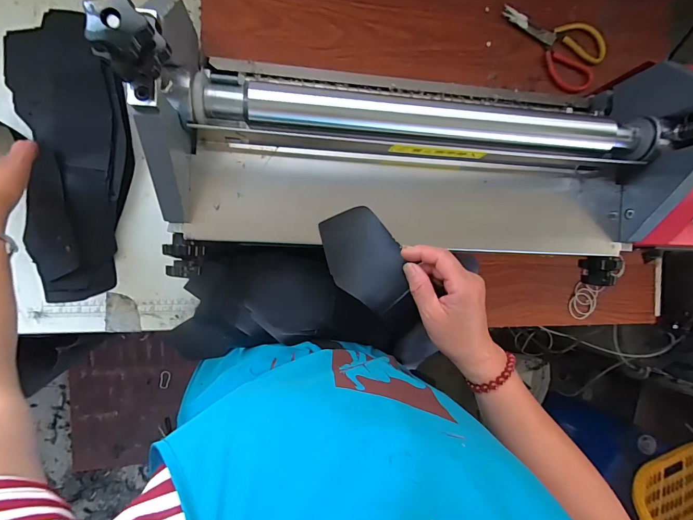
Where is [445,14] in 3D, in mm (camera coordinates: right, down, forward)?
(163, -407, 595)

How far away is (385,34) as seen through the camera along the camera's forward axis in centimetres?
57.6

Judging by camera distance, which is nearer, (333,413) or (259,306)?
(333,413)

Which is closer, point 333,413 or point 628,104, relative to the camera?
point 333,413

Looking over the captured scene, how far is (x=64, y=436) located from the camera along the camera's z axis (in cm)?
118.0

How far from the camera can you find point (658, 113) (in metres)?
0.402

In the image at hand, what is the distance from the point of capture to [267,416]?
215 millimetres

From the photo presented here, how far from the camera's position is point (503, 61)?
24.18 inches

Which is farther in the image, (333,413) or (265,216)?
(265,216)

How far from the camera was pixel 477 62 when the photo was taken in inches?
24.02

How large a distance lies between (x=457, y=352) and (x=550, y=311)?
398 mm

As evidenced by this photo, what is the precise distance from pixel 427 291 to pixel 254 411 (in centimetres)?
19.6

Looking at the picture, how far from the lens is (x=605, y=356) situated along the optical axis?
3.707 feet

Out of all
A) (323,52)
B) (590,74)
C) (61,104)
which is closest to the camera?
(61,104)

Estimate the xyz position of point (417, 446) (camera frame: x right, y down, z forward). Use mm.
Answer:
(40, 106, 201)

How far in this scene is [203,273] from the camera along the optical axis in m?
0.489

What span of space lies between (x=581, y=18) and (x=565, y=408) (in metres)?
1.218

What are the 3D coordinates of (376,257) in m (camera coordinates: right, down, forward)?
(0.031, -0.002, 0.373)

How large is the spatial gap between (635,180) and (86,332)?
757mm

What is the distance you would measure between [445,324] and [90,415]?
1.329 m

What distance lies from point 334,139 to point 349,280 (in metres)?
0.151

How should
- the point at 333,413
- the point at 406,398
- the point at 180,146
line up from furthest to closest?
1. the point at 180,146
2. the point at 406,398
3. the point at 333,413

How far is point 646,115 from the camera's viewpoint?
41.5 cm
